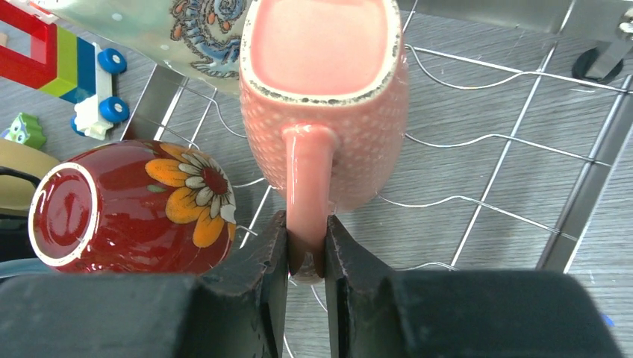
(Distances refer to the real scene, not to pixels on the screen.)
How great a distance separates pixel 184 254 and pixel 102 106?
24.6 centimetres

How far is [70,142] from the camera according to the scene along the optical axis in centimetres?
39.3

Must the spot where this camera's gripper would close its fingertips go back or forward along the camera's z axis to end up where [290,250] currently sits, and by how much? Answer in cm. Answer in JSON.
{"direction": "back", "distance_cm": 2.9}

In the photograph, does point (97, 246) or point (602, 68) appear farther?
point (602, 68)

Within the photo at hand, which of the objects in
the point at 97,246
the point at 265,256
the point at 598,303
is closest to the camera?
the point at 265,256

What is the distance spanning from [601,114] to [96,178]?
0.295m

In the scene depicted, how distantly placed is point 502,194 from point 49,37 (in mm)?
425

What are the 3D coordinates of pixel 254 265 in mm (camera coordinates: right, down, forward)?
(-16, 22, 87)

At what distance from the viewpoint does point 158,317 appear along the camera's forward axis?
1.22 inches

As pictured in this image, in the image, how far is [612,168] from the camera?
190 mm

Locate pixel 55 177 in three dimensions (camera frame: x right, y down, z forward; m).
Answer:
(-0.141, -0.003, 0.175)

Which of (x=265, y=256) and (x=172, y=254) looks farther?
(x=172, y=254)

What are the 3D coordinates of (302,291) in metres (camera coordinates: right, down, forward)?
(-0.008, 0.085, 0.250)

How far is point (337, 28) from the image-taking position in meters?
0.110

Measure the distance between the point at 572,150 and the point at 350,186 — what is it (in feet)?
0.532

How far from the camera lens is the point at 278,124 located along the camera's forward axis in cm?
11.5

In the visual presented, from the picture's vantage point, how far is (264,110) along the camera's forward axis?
0.369 feet

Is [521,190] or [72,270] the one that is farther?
[521,190]

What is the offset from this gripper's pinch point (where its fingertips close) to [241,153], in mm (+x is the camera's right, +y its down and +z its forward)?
(-62, -45, 144)

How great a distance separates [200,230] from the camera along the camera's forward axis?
7.67 inches

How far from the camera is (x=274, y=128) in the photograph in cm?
11.7

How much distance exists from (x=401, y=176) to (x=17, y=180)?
33.9 cm

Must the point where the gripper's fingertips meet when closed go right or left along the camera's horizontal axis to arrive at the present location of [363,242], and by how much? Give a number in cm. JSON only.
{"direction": "right", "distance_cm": 4.1}

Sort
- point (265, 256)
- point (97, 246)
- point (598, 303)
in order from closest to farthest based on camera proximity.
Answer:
point (265, 256)
point (97, 246)
point (598, 303)

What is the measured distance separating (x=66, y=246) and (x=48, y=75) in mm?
234

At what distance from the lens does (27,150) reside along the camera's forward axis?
349 mm

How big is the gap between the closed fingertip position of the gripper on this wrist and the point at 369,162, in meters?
0.043
